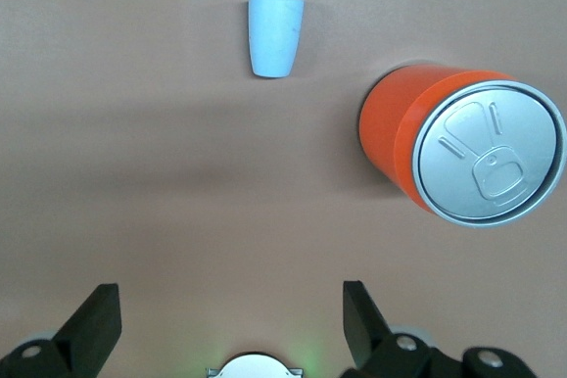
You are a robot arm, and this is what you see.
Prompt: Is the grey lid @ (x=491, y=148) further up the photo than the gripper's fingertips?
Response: Yes

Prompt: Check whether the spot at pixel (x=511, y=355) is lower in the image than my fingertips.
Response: Yes

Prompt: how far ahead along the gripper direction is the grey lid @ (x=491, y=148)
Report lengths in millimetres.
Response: 239mm

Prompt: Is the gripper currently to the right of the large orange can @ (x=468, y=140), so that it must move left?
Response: No

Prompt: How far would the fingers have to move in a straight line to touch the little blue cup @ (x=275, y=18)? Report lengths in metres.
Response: 0.406m

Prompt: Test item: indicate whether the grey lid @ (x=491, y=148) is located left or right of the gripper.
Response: Right

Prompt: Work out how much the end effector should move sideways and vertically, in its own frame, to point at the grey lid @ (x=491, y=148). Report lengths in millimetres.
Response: 262mm right / 33mm up

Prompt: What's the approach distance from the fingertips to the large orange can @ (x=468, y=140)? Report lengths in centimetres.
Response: 23.9cm

